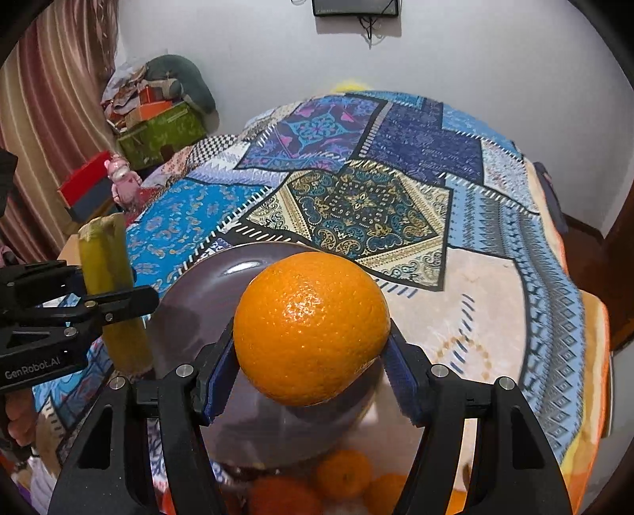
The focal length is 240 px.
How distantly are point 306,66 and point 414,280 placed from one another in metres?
1.290

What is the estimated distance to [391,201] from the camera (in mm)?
296

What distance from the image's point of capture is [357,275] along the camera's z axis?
96mm

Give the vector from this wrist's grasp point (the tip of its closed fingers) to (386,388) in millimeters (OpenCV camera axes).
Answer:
(54, 53, 24)

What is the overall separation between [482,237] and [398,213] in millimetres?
122

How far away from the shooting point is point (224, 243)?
0.858ft

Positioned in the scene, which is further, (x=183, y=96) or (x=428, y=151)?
(x=183, y=96)

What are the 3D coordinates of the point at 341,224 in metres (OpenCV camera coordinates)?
(0.036, -0.044, 0.276)

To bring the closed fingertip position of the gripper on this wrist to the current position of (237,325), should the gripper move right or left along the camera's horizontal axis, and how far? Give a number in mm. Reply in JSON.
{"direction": "left", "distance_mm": 30}

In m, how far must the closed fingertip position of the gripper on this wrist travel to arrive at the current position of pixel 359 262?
0.136

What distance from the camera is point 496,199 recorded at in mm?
292

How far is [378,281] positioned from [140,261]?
282mm

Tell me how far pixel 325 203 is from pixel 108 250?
24.1 centimetres

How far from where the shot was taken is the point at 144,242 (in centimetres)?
28.0

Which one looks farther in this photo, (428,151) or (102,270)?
(428,151)

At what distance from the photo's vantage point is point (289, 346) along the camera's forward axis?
0.257 ft

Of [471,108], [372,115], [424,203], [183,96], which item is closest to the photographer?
[424,203]

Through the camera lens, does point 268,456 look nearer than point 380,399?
Yes

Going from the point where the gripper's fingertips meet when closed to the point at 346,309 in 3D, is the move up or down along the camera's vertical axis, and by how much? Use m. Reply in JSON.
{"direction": "up", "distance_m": 0.020}

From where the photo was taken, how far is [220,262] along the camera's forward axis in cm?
22.6

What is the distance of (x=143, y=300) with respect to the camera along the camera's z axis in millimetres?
121

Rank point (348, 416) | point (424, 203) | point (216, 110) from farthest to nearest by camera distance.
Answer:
point (216, 110), point (424, 203), point (348, 416)

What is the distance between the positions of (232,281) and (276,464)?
0.526ft

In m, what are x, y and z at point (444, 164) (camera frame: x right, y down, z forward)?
(0.216, -0.157, 0.328)

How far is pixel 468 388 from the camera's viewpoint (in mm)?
63

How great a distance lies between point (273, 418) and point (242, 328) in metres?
0.098

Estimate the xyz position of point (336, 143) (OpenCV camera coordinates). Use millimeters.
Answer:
(44, -201, 377)
